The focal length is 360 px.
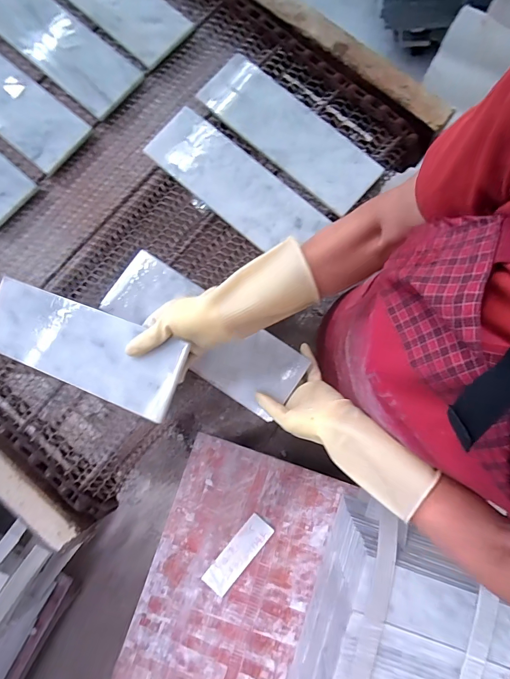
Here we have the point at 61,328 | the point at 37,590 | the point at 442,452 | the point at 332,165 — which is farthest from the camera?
the point at 37,590

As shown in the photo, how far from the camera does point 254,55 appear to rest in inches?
26.41

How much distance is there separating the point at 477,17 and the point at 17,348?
1747 millimetres

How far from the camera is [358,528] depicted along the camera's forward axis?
32.08 inches

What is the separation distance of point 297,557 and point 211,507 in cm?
27.9

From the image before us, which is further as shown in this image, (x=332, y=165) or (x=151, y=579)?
(x=151, y=579)

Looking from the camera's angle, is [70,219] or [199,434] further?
[199,434]

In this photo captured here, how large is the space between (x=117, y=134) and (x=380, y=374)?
607 millimetres

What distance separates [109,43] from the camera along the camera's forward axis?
2.208 feet

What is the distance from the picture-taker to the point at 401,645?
668 mm

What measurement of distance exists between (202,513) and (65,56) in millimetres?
1086

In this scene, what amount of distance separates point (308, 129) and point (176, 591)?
1177 mm

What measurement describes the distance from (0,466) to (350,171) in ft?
2.291

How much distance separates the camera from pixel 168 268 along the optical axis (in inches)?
22.16

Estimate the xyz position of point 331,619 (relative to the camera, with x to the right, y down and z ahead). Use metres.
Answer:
(0.165, 0.607, 0.763)

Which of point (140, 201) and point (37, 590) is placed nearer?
point (140, 201)

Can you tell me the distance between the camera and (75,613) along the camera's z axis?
1148mm

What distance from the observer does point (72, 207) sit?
2.000 ft

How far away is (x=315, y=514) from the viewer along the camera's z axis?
1024 mm

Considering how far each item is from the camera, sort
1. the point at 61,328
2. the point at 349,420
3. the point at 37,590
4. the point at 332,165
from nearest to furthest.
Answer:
1. the point at 349,420
2. the point at 61,328
3. the point at 332,165
4. the point at 37,590

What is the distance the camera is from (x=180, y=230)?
1.973 ft

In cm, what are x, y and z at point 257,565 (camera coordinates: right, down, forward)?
(0.9, 64.0, 100.4)

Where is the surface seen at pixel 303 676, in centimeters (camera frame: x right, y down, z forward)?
(11.6, 79.8, 83.0)
